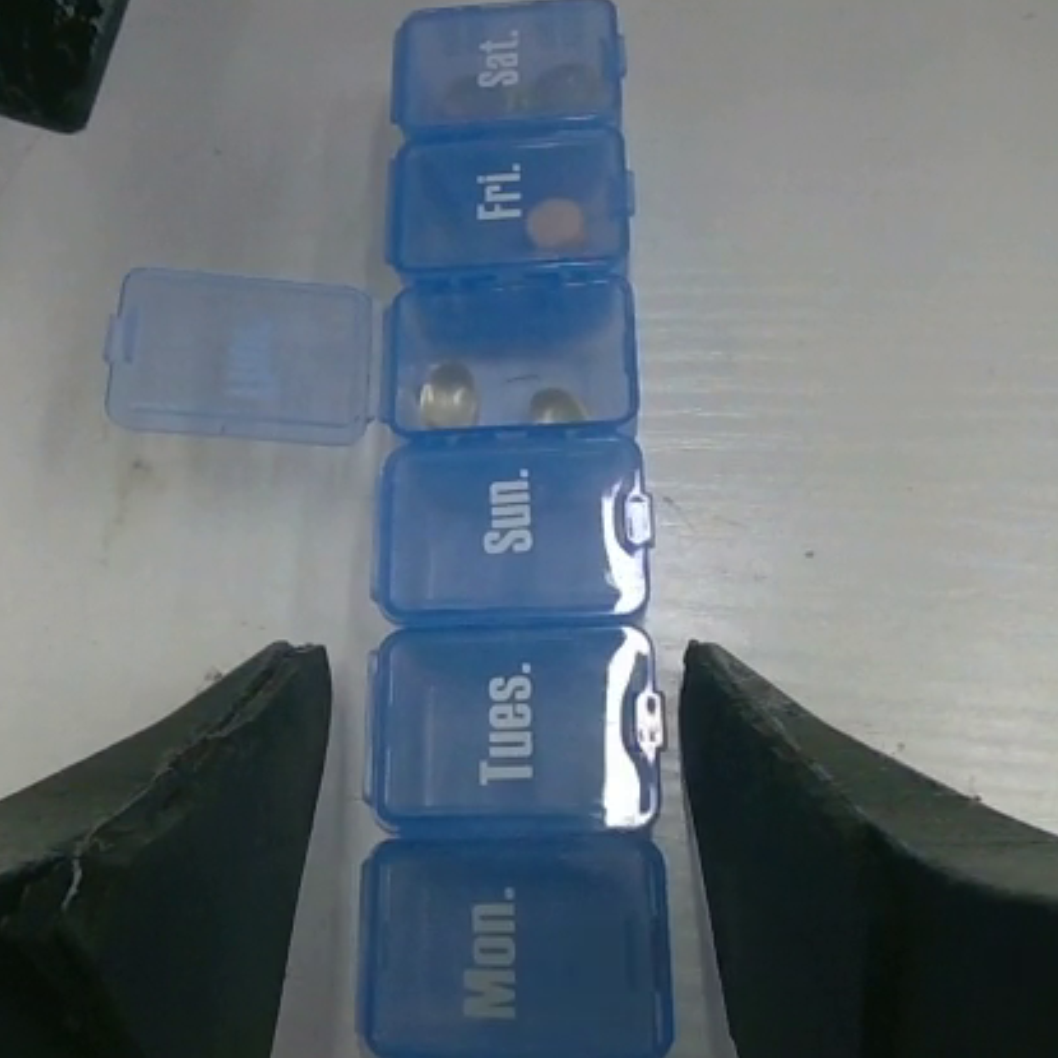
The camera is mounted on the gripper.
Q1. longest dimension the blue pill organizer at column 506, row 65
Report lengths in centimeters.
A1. 3.9

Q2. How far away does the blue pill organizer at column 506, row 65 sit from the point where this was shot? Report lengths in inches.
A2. 6.7

